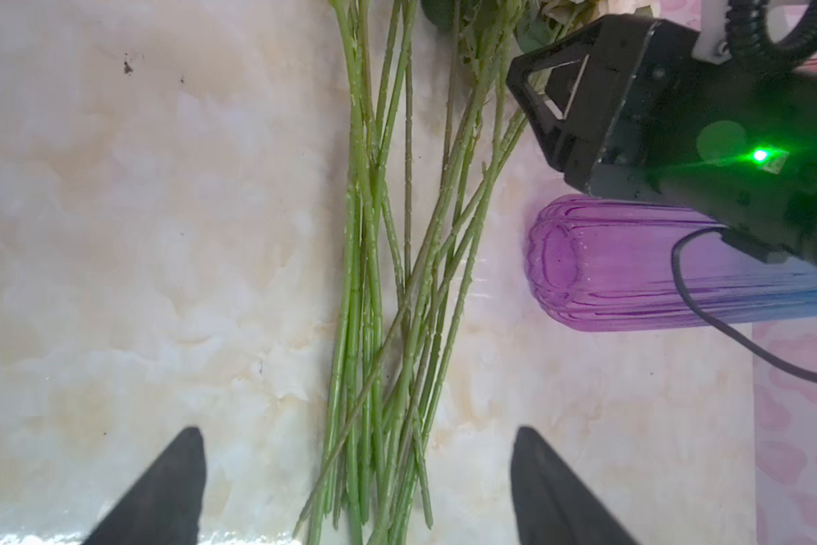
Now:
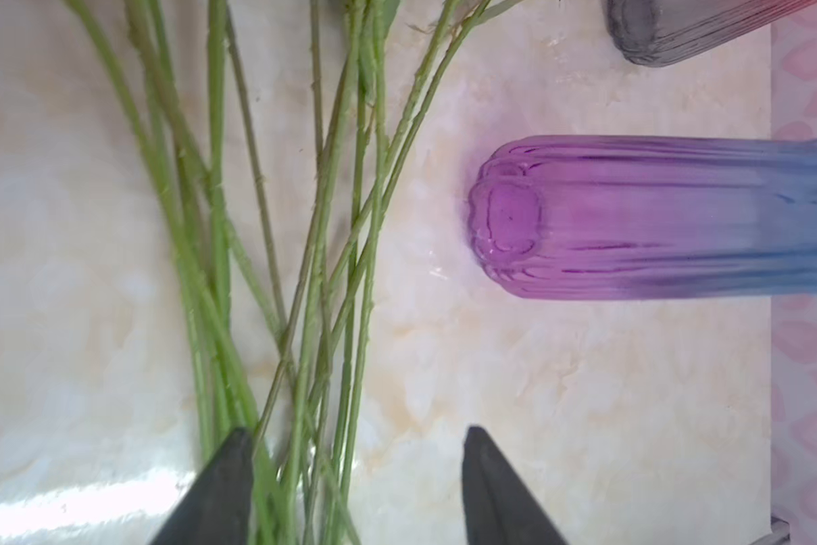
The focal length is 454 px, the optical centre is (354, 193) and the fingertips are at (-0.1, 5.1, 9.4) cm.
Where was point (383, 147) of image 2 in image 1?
[481, 170]
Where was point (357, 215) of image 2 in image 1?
[458, 215]
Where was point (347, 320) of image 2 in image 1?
[441, 302]
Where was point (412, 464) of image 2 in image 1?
[469, 454]
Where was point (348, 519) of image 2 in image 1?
[423, 479]
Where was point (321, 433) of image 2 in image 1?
[417, 387]
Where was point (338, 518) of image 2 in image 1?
[415, 476]
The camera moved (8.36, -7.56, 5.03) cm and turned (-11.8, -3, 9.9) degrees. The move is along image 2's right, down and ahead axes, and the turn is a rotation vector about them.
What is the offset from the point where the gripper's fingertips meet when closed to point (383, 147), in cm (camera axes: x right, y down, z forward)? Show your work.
Match in image 1: (481, 170)
Lens distortion: small
Without the rotation = (481, 170) rotated by (11.8, 3, -9.9) degrees = (498, 48)
Shift in x = 498 - 383 = 115 px
Pixels from centre = 498 - 354 = 144 px
Depth = (focal length * move right - pixels from centre * move ahead) / shift = (454 * 8.36 - 144 * 5.03) / 115 = (3795.44 - 724.32) / 115 = 3071.12 / 115 = 26.7 cm
Right of the camera: about 1.7 cm
Down from the camera: about -2.5 cm
From the fingertips = (right, down, depth) - fingertips = (1.7, -2.5, 26.7) - (-0.1, 5.1, 9.4) = (1.8, -7.6, 17.3) cm
Is that point where the fingertips would close? no
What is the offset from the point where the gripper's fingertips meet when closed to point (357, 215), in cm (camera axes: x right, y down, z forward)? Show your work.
Match in image 1: (458, 215)
Lens distortion: small
Without the rotation = (458, 215) rotated by (11.8, 3, -9.9) degrees = (479, 100)
Shift in x = 479 - 357 = 122 px
Pixels from centre = 479 - 354 = 125 px
Depth = (focal length * move right - pixels from centre * move ahead) / shift = (454 * 8.36 - 125 * 5.03) / 122 = (3795.44 - 628.75) / 122 = 3166.69 / 122 = 26.0 cm
Right of the camera = (x - centre x) * depth / focal length = (357 - 354) * 26.0 / 454 = 0.2 cm
Down from the camera = (y - centre y) * depth / focal length = (215 - 193) * 26.0 / 454 = 1.3 cm
From the fingertips = (right, down, depth) - fingertips = (0.2, 1.3, 26.0) - (-0.1, 5.1, 9.4) = (0.3, -3.8, 16.6) cm
Is that point where the fingertips would close? no
